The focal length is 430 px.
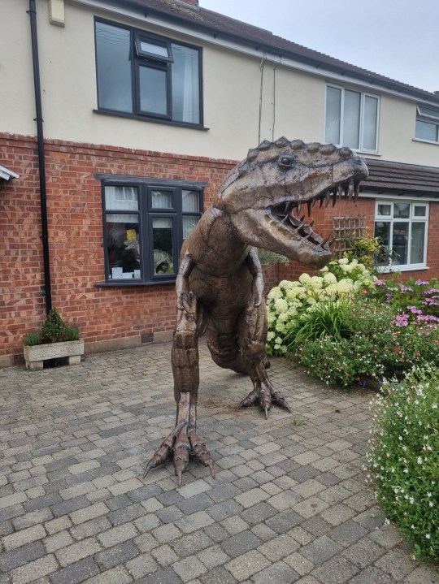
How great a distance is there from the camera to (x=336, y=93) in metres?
10.5

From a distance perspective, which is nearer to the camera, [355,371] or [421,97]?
[355,371]

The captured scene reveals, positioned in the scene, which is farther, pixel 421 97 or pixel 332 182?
pixel 421 97

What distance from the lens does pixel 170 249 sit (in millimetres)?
8000

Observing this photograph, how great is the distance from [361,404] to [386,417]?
1739 mm

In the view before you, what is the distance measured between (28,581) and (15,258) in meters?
5.02

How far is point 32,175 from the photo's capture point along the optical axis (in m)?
6.50

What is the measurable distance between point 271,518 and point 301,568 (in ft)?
1.51

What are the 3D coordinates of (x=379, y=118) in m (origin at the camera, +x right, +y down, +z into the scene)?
(4.21, -4.57, 11.41)

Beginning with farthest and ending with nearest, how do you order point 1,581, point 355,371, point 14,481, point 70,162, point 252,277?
point 70,162, point 355,371, point 252,277, point 14,481, point 1,581

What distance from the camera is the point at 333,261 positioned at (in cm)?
841

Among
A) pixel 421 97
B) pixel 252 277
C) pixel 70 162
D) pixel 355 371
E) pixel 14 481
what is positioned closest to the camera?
pixel 14 481

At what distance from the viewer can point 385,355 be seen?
5.28 metres

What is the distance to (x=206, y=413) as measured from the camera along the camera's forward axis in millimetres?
4574

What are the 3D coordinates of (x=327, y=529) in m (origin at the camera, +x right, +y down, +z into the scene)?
(0.67, 1.49, 2.70)

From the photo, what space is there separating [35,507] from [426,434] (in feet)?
8.68

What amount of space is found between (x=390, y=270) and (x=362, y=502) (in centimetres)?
833

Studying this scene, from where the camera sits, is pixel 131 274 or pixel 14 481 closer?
pixel 14 481

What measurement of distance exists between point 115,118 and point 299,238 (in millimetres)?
5572

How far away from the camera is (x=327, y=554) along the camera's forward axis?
248 cm

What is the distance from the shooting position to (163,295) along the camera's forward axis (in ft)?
26.0

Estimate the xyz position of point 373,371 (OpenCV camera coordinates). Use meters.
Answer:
(1.84, 0.95, 5.18)

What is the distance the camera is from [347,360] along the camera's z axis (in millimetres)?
5285
